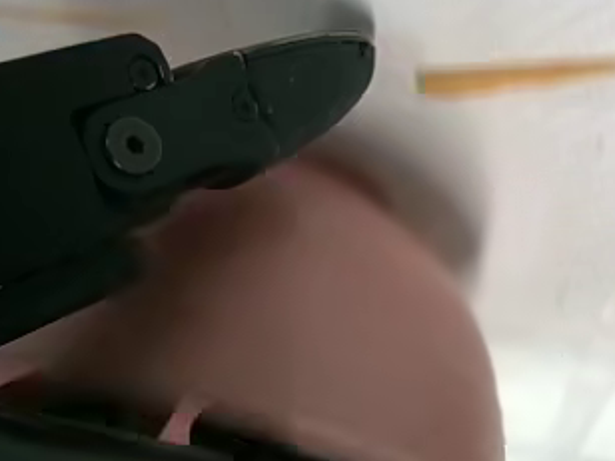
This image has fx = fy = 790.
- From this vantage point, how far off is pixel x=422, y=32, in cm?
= 13.9
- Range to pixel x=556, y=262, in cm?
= 18.7
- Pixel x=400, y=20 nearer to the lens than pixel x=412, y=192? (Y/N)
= Y
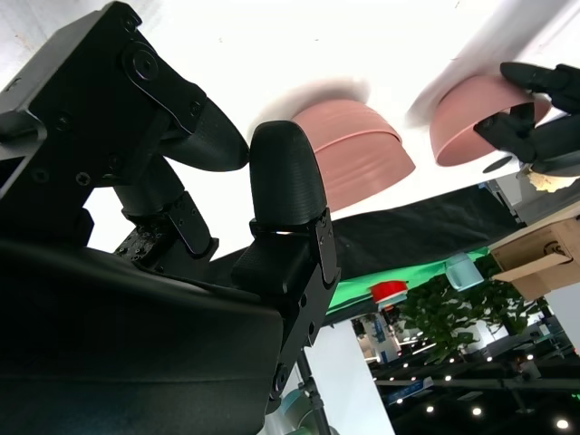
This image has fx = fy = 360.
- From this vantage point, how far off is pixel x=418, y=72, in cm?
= 33.7
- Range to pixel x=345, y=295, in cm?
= 98.4
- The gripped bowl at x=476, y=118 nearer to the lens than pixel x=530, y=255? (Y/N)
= Y
